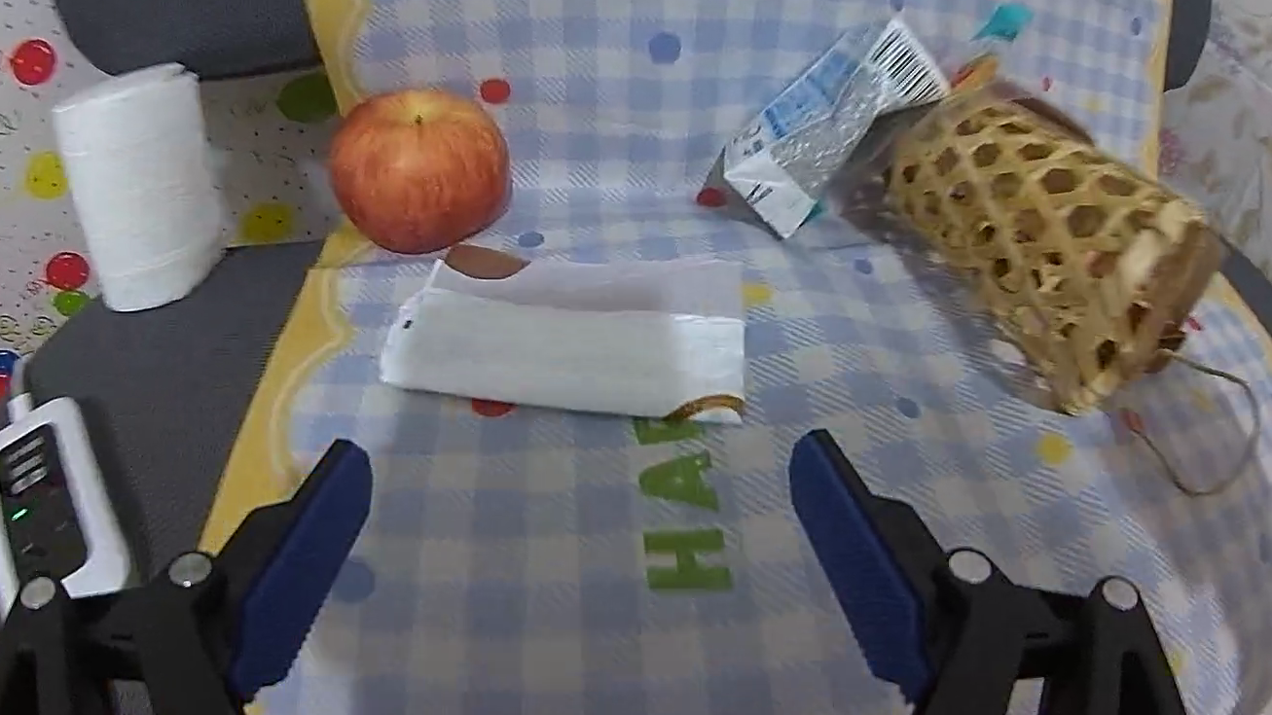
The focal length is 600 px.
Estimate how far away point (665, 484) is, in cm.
16.8
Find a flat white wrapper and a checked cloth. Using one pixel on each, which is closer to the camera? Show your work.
Flat white wrapper: pixel (570, 346), depth ≈ 21.3 cm
Checked cloth: pixel (581, 702), depth ≈ 12.2 cm
Depths: 12.2 < 21.3
Answer: checked cloth
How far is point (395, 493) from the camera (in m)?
0.172
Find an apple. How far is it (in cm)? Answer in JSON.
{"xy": [422, 168], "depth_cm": 23.6}
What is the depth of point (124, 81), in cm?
21.0
